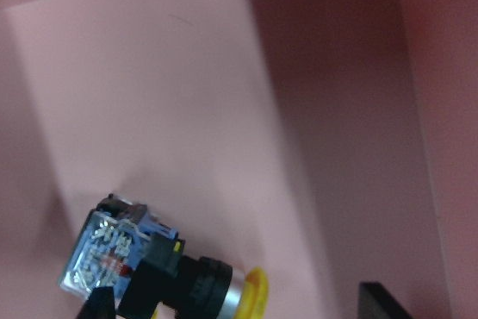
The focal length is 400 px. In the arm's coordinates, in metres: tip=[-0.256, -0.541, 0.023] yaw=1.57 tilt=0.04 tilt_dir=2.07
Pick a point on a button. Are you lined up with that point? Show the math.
Button: at (168, 278)
Where the gripper would land: (233, 293)
Error right in the picture ≈ -0.025 m
Error up in the picture ≈ 0.010 m
Picture right, in the arm's axes = (cos(yaw), sin(yaw)) = (cos(1.57), sin(1.57)) = (0.001, 1.000)
Picture up, in the arm's axes = (-sin(yaw), cos(yaw)) = (-1.000, 0.001)
Move = error right * picture right + error up * picture up = -0.025 * (0.001, 1.000) + 0.010 * (-1.000, 0.001) = (-0.010, -0.025) m
Target = tip + move = (-0.256, -0.541) + (-0.010, -0.025) = (-0.266, -0.566) m
Distance to move = sqrt((-0.010)^2 + (-0.025)^2) = 0.027 m
Lined up (within 0.02 m)? 0.027 >= 0.02, so no
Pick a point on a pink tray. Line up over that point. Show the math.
Pink tray: at (142, 88)
Where the gripper would land: (233, 293)
Error right in the picture ≈ -0.035 m
Error up in the picture ≈ 0.084 m
Picture right, in the arm's axes = (cos(yaw), sin(yaw)) = (cos(1.57), sin(1.57)) = (0.001, 1.000)
Picture up, in the arm's axes = (-sin(yaw), cos(yaw)) = (-1.000, 0.001)
Move = error right * picture right + error up * picture up = -0.035 * (0.001, 1.000) + 0.084 * (-1.000, 0.001) = (-0.084, -0.035) m
Target = tip + move = (-0.256, -0.541) + (-0.084, -0.035) = (-0.340, -0.576) m
Distance to move = sqrt((-0.084)^2 + (-0.035)^2) = 0.091 m
Lined up before the move (within 0.02 m)? 0.091 >= 0.02, so no
